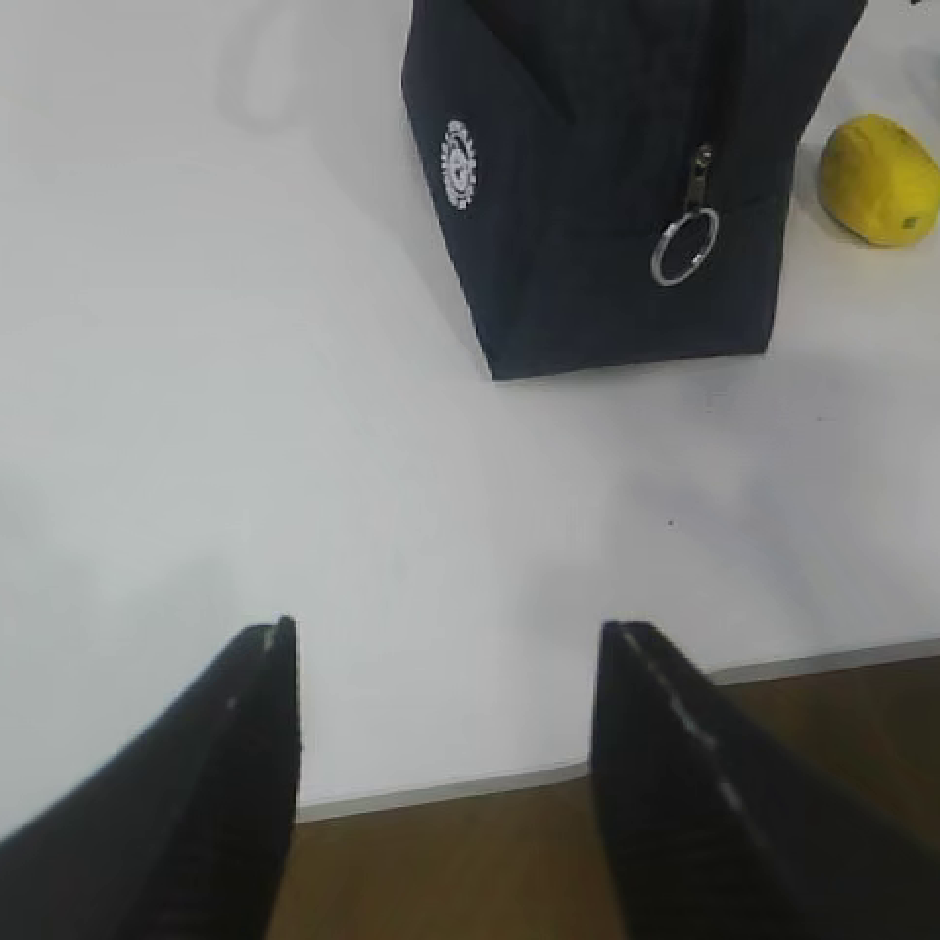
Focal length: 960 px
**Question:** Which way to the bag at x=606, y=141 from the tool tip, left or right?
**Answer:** It's right for the bag at x=606, y=141.

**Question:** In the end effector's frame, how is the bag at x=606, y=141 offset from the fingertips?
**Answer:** The gripper should go 5.2 cm right, 5.1 cm up and 21.9 cm forward.

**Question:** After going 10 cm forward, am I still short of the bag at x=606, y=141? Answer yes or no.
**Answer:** Yes.

